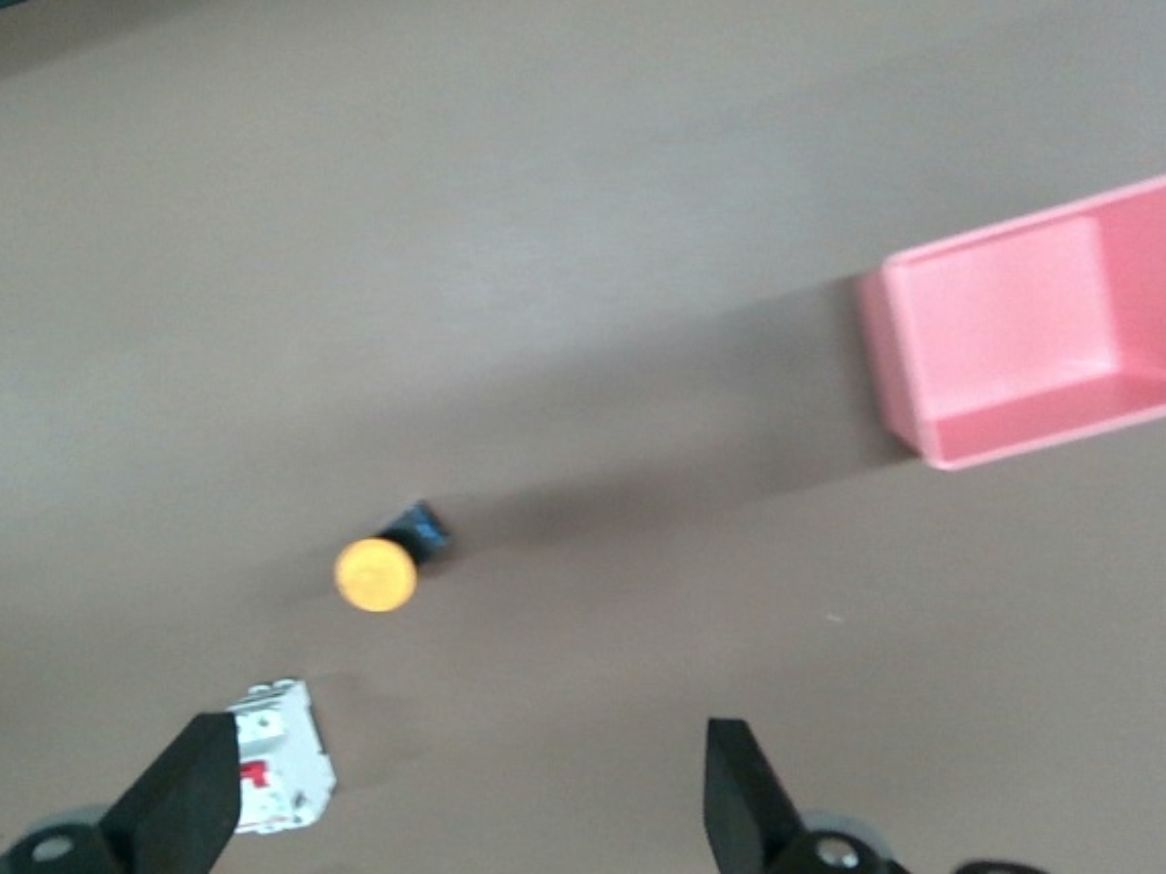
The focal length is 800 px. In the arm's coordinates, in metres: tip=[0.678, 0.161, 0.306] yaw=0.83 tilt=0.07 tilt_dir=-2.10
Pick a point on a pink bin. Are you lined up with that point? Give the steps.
Pink bin: at (1023, 335)
Spot straight below the gripper: (547, 482)
Gap right in the image ≈ 0.269 m
Gap up in the image ≈ 0.084 m
Image right, in the arm's axes = (cos(yaw), sin(yaw)) = (cos(0.83), sin(0.83)) = (0.675, 0.738)
Image up, in the arm's axes = (-sin(yaw), cos(yaw)) = (-0.738, 0.675)
Move = gap right * image right + gap up * image up = 0.269 * (0.675, 0.738) + 0.084 * (-0.738, 0.675) = (0.120, 0.255) m
Goal = tip + move = (0.678, 0.161) + (0.120, 0.255) = (0.798, 0.416) m
Distance to move = sqrt(0.120^2 + 0.255^2) = 0.282 m
Lined up (within 0.02 m)? 0.282 >= 0.02, so no
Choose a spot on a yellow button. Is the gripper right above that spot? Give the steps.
Yellow button: at (374, 569)
Spot straight below the gripper: (547, 482)
Gap right in the image ≈ -0.085 m
Gap up in the image ≈ -0.032 m
Image right, in the arm's axes = (cos(yaw), sin(yaw)) = (cos(0.83), sin(0.83)) = (0.675, 0.738)
Image up, in the arm's axes = (-sin(yaw), cos(yaw)) = (-0.738, 0.675)
Move = gap right * image right + gap up * image up = -0.085 * (0.675, 0.738) + (-0.032) * (-0.738, 0.675) = (-0.034, -0.084) m
Goal = tip + move = (0.678, 0.161) + (-0.034, -0.084) = (0.644, 0.077) m
Distance to move = sqrt((-0.034)^2 + (-0.084)^2) = 0.091 m
Lined up (within 0.02 m)? 0.091 >= 0.02, so no
